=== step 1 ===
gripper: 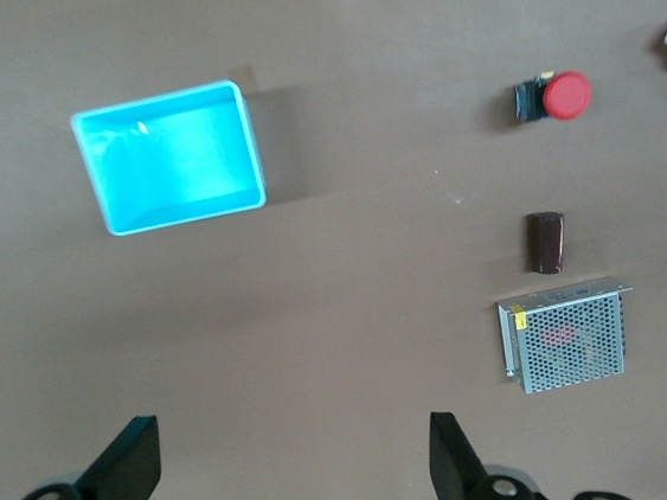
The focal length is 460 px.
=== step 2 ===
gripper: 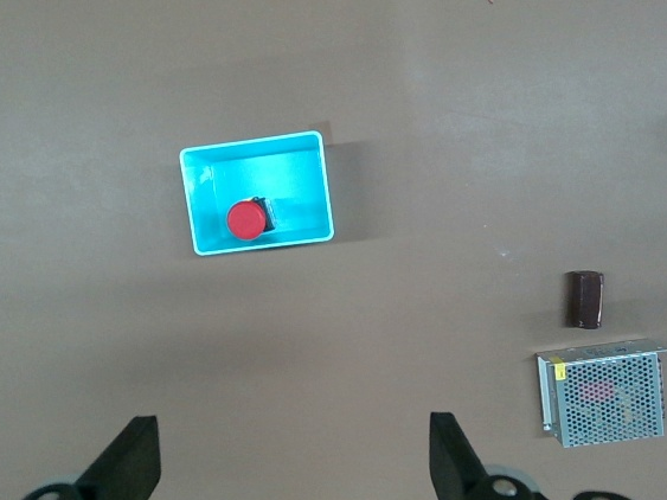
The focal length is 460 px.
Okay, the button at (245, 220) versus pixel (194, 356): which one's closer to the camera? the button at (245, 220)
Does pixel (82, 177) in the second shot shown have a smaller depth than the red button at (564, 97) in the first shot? no
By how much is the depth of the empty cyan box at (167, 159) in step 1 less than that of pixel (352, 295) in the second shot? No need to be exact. 3 inches
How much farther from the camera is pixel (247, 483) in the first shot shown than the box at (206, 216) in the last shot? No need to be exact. 3 inches
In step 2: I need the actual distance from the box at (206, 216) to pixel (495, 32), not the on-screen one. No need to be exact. 15 inches
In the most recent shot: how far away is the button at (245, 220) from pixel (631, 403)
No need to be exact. 18 inches
